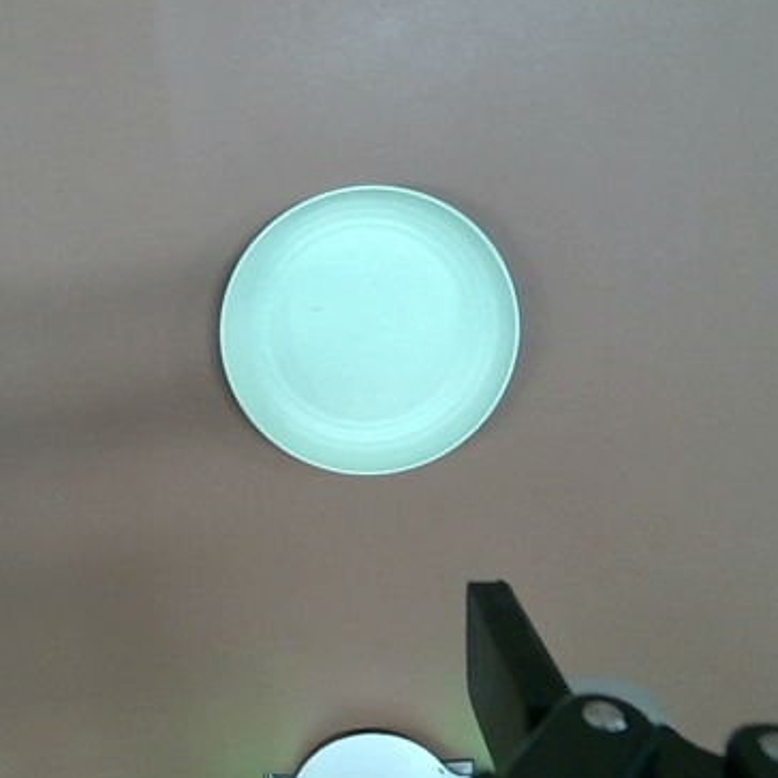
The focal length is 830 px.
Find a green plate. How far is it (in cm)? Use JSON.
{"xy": [370, 328], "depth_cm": 64.5}
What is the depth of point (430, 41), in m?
0.604
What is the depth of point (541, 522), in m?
0.677
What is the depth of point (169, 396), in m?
0.666
